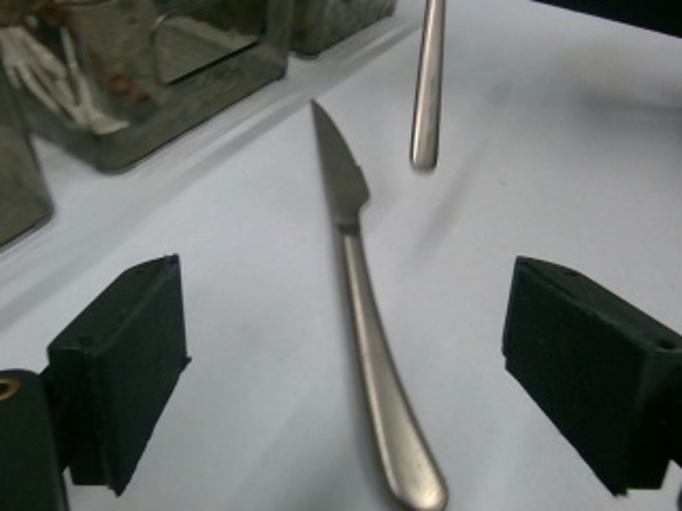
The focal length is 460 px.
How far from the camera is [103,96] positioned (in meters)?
0.18

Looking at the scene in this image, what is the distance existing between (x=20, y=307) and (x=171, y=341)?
0.349 ft

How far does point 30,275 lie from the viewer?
165 millimetres

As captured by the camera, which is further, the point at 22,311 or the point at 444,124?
the point at 444,124

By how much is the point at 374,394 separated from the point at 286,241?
78 mm

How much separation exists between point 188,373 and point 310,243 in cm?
7.7

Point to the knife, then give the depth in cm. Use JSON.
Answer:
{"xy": [365, 309], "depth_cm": 17.6}

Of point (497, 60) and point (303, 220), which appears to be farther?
point (497, 60)

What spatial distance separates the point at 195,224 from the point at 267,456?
4.11 inches

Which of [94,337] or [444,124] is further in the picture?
[444,124]

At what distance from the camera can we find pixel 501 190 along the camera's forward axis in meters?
0.25

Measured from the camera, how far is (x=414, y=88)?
12.57 inches

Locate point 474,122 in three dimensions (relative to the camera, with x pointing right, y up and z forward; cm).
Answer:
(8.3, 8.4, 29.9)

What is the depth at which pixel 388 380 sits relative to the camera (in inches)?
6.22

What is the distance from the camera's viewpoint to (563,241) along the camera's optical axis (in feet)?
0.76

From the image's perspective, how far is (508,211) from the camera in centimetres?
24.1

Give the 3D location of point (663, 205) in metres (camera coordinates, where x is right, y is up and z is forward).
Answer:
(0.177, 0.028, 0.267)

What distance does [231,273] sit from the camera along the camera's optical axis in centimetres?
18.3
